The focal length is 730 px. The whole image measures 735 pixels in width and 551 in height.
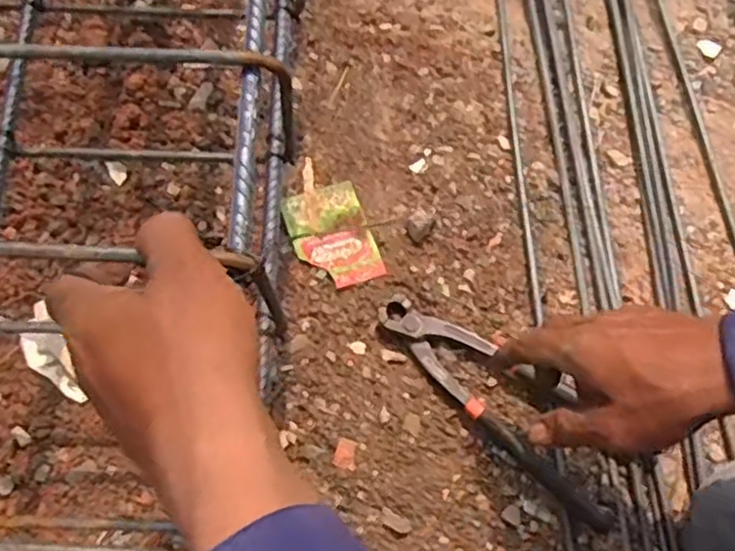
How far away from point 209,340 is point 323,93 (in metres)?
0.446

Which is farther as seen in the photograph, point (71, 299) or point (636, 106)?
point (636, 106)

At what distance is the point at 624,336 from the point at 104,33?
538mm

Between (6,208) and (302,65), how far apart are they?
28.9 centimetres

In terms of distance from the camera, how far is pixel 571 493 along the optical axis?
1.714 ft

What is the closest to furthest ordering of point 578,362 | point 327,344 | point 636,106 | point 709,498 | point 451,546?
point 578,362 → point 709,498 → point 451,546 → point 327,344 → point 636,106

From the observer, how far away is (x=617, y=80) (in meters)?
0.656

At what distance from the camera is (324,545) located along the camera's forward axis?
0.745 feet

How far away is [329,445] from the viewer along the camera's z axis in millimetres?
543

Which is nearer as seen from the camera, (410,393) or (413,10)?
(410,393)

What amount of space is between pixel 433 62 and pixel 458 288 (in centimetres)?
22.6

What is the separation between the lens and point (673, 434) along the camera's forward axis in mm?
378

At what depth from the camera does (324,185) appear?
2.064 feet

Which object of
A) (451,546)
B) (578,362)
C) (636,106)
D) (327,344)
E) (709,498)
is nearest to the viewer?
(578,362)

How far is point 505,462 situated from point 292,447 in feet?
0.520

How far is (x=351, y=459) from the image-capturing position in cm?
54.0

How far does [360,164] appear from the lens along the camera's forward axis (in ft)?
2.097

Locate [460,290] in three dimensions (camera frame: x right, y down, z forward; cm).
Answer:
(7.5, 1.2, 58.4)

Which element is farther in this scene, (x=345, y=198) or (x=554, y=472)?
(x=345, y=198)

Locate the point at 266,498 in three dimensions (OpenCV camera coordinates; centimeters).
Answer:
(-3.2, 7.1, 23.2)

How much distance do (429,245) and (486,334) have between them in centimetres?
8.9

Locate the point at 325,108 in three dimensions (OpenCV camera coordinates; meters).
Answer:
(-0.038, -0.151, 0.657)

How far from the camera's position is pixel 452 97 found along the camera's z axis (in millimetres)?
661
